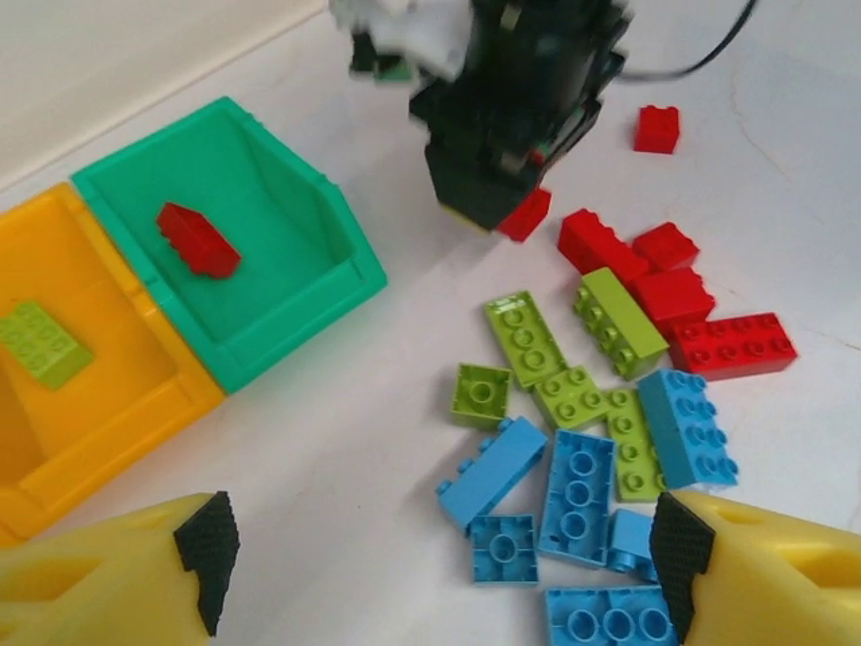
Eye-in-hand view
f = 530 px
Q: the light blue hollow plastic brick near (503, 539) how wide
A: about 0.029 m
